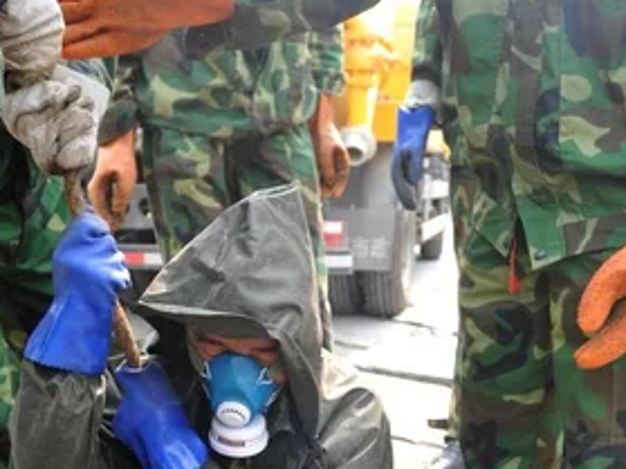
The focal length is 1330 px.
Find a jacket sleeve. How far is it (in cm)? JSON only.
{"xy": [126, 63], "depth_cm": 270.8}
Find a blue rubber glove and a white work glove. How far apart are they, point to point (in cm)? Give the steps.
Blue rubber glove: at (81, 299), depth ≈ 166.0 cm
White work glove: at (25, 14), depth ≈ 154.3 cm
Gap across the image ≈ 32.4 cm
Depth gap = 166.0 - 154.3 = 11.7 cm
Distance = sqrt(gap across the image^2 + depth gap^2) = sqrt(32.4^2 + 11.7^2) = 34.4 cm
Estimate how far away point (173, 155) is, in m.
2.732
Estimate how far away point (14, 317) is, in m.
2.025
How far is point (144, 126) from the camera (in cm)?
277.3
